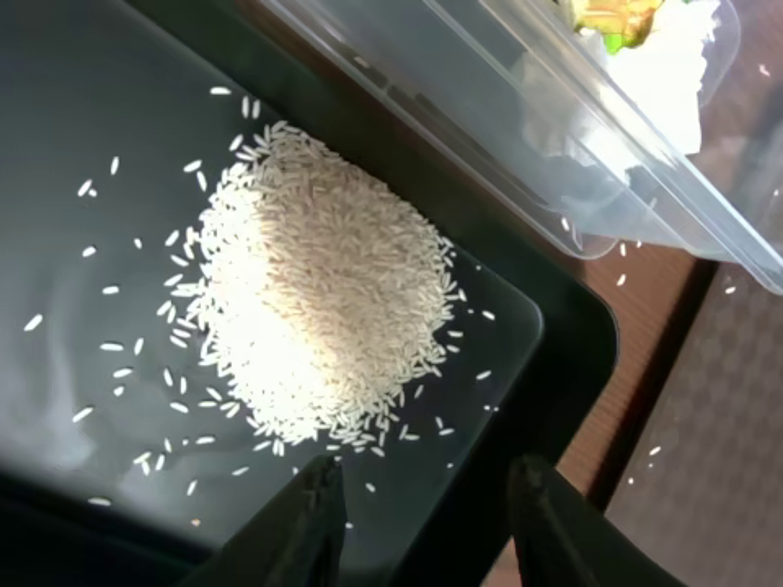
1. Is the gripper currently to the right of the black tray at (53, 87), so that it must move left?
Yes
2. How far ahead of the fingertips, in the direction they point, is the black tray at (53, 87)? Report lengths in m. Answer in a sentence.
The forward offset of the black tray at (53, 87) from the gripper's fingertips along the tool axis is 0.109 m.
3. Looking through the gripper camera, what's the vertical distance between the gripper's aim line and the black tray at (53, 87)? Report lengths in m. Answer in a sentence.
To bring the jaws onto the black tray at (53, 87) vertically in the wrist view, the gripper should travel 0.058 m up.
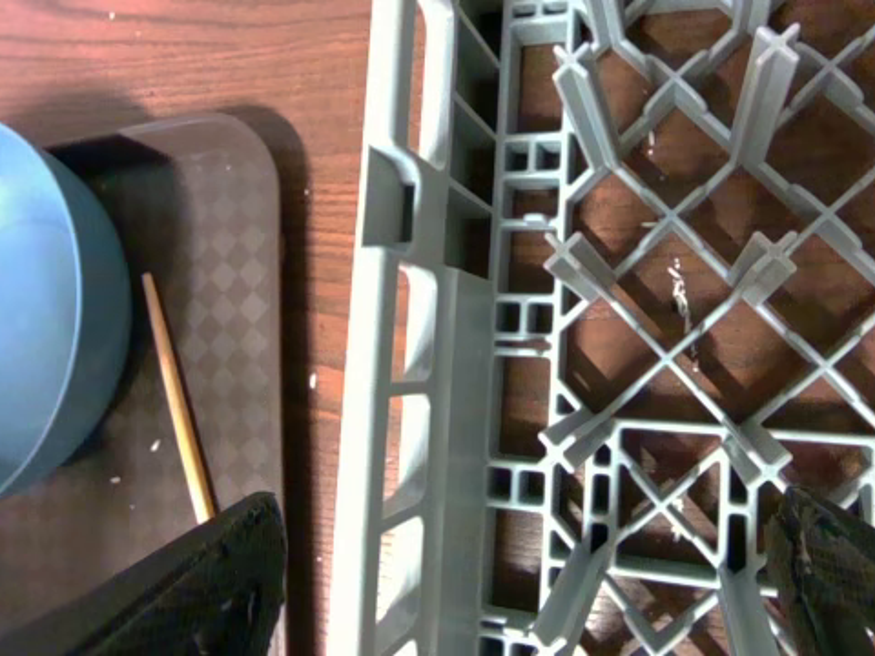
4. Is the gripper currently to the right of the brown tray at (181, 174), so that it must move left?
Yes
5. How far ahead of the fingertips, in the direction they point, is the thin wooden stick at (172, 381)? Report lengths in m. Answer in a sentence.
The forward offset of the thin wooden stick at (172, 381) from the gripper's fingertips along the tool axis is 0.186 m.
6. Looking through the gripper camera, what's the vertical distance between the gripper's aim line and the brown tray at (181, 174)? Report lengths in m. Answer in a sentence.
To bring the jaws onto the brown tray at (181, 174) vertically in the wrist view, the gripper should travel 0.015 m up.
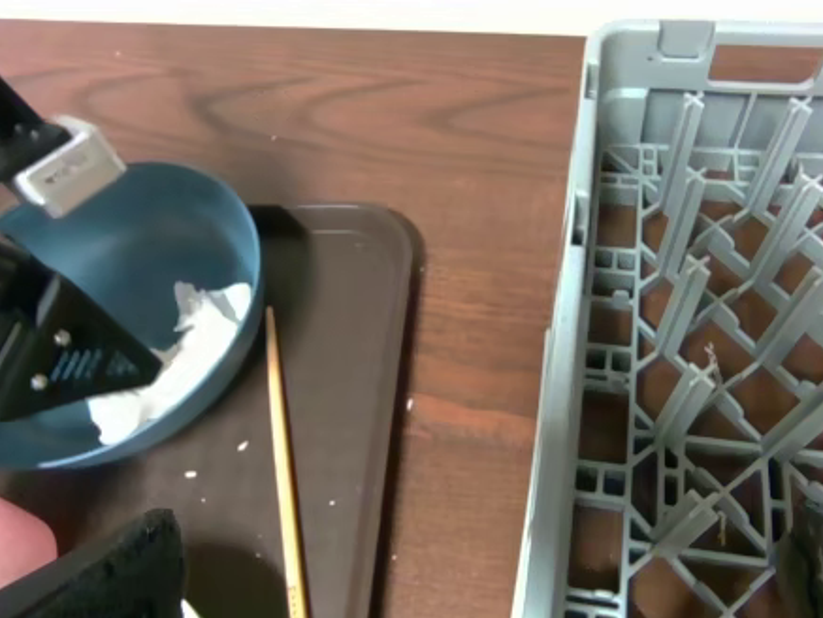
7. Is the gripper currently to the right of the thin wooden stick at (283, 460), so that it must move left?
Yes
8. How far ahead of the fingertips, in the direction they point, is the brown tray at (338, 247)? Report lengths in m. Answer in a sentence.
The forward offset of the brown tray at (338, 247) from the gripper's fingertips along the tool axis is 0.321 m.
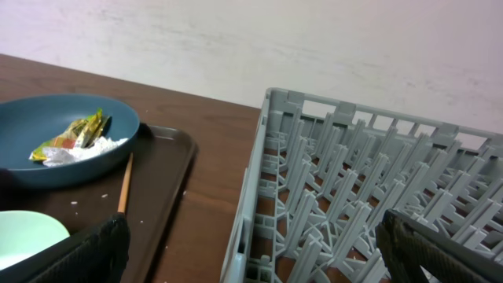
9. Is the gripper currently to the right of the mint-green bowl at (32, 230), so that it must move left?
Yes
10. How far ahead of the fingertips, in the direction they point, is the mint-green bowl at (32, 230)? Report lengths in m. Answer in a sentence.
The forward offset of the mint-green bowl at (32, 230) from the gripper's fingertips along the tool axis is 0.093 m.
